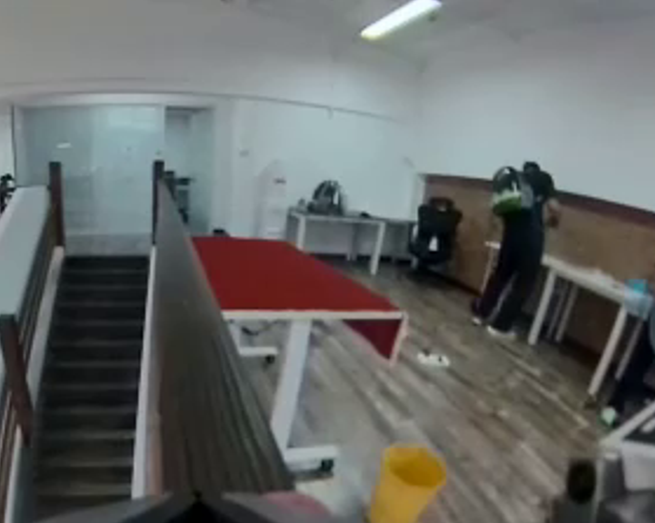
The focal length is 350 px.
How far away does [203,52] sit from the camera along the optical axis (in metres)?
3.644

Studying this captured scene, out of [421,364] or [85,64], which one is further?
[85,64]

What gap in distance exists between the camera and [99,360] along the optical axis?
8.813 ft

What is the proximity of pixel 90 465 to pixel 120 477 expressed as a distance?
281mm

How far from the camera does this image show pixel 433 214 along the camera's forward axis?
401.9cm

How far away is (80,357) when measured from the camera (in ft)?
8.590

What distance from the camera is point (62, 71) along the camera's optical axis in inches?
116.12

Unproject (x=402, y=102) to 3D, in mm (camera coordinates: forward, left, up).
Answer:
(4834, -1064, 2082)

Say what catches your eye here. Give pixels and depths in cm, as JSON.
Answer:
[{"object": "staircase", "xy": [90, 383], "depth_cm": 249.9}]

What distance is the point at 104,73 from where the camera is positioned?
3185mm

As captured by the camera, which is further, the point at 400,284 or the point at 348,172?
the point at 348,172

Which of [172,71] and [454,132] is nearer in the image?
[172,71]

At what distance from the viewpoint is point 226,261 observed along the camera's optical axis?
4.280ft

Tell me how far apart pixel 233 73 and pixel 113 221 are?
2675 millimetres

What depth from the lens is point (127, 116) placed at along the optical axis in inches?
173.36

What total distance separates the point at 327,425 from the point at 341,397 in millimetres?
248

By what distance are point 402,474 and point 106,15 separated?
15.421 feet

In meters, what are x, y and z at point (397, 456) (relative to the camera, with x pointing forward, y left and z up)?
(1.057, -0.254, -0.590)
